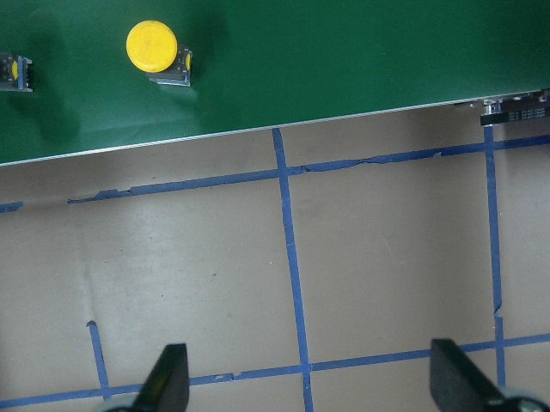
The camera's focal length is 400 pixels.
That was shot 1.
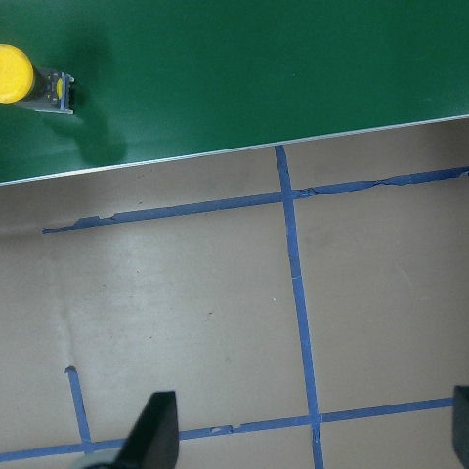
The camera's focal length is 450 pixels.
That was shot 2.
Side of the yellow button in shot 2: left.
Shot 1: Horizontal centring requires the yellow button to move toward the right.
